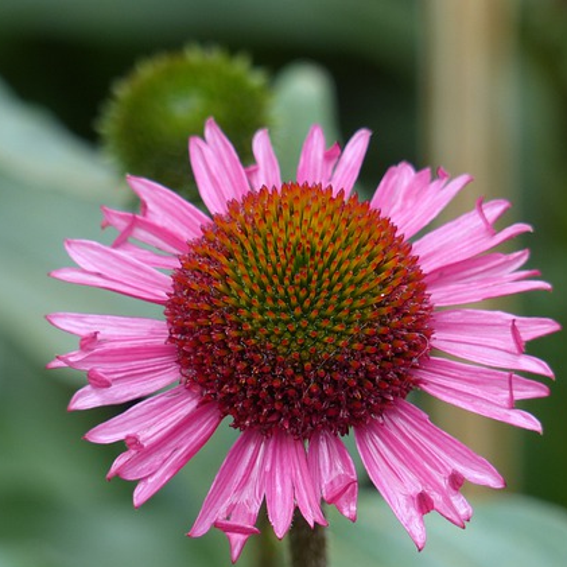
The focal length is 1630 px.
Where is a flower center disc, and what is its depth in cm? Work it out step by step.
Position in the image: (299, 313)
Endpoints: (173, 291), (431, 331)
Size in pixels = √((431 - 173)² + (331 - 291)²) = 261 px
True size ≈ 3.4 cm
Depth = focal length × true size / size in pixels = 1630 × 3.4 / 261 = 21.2 cm
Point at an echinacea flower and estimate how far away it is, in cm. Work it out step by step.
Position in the image: (303, 334)
Endpoints: (49, 318), (554, 330)
Size in pixels = √((554 - 49)² + (330 - 318)²) = 505 px
True size ≈ 6.6 cm
Depth = focal length × true size / size in pixels = 1630 × 6.6 / 505 = 21.3 cm
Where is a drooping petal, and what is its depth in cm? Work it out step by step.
Position in the image: (420, 468)
Endpoints: (368, 423), (470, 515)
Size in pixels = √((470 - 368)² + (515 - 423)²) = 137 px
True size ≈ 1.7 cm
Depth = focal length × true size / size in pixels = 1630 × 1.7 / 137 = 20.2 cm
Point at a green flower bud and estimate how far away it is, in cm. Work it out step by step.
Position in the image: (182, 112)
Endpoints: (104, 147), (263, 73)
Size in pixels = √((263 - 104)² + (147 - 73)²) = 175 px
True size ≈ 3.0 cm
Depth = focal length × true size / size in pixels = 1630 × 3.0 / 175 = 27.9 cm
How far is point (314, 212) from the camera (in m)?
0.220
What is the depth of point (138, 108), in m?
0.288
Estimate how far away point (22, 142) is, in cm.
33.9
